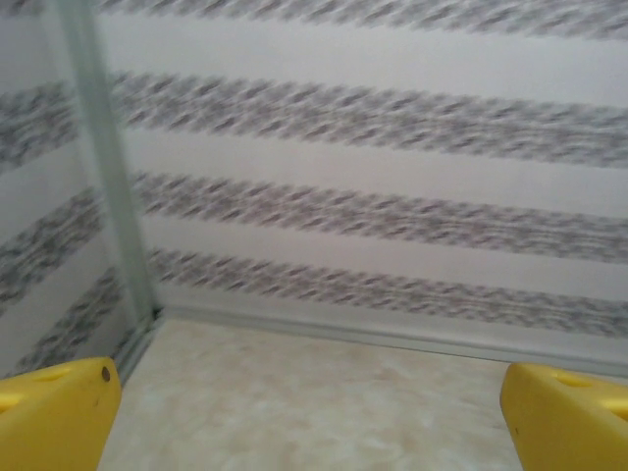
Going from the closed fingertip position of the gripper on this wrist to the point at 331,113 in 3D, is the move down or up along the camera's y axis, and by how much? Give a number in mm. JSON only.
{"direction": "up", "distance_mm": 188}

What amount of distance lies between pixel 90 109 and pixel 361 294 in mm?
456

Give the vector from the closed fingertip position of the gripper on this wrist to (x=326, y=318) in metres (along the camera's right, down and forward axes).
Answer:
(0.030, 0.098, 0.548)

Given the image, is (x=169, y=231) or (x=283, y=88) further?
(x=169, y=231)

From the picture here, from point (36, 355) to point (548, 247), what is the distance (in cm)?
67.1

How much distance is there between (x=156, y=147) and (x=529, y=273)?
0.56 m

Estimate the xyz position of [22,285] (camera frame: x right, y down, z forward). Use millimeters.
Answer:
(-316, 51, 423)

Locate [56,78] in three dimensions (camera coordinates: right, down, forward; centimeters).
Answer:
(-28.5, -18.2, 43.4)

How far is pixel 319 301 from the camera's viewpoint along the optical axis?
2.068 ft

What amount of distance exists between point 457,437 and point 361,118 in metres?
0.42

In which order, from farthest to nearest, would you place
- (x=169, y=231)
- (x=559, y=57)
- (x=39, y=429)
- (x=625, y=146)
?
(x=169, y=231) → (x=625, y=146) → (x=559, y=57) → (x=39, y=429)

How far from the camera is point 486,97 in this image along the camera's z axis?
0.44m

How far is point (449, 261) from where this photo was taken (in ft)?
1.83

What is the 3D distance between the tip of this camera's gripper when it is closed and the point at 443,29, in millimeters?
435

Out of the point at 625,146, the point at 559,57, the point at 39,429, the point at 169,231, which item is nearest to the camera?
the point at 39,429

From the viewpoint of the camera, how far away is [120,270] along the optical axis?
23.78 inches

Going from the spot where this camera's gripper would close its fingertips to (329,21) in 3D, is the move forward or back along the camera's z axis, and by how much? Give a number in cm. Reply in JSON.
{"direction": "forward", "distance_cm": 32.8}

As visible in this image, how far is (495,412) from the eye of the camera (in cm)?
51.4

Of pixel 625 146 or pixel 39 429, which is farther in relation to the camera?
pixel 625 146

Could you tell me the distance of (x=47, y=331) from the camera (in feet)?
1.54

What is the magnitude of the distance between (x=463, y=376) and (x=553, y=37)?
0.45 m

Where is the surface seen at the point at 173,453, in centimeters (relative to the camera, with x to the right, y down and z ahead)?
(-15.9, 25.5, 45.3)

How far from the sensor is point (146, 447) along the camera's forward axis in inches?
17.99

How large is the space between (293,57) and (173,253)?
35.5 cm

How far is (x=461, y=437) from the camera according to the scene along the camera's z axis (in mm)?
483

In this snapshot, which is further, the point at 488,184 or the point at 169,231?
the point at 169,231

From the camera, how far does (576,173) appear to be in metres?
0.47
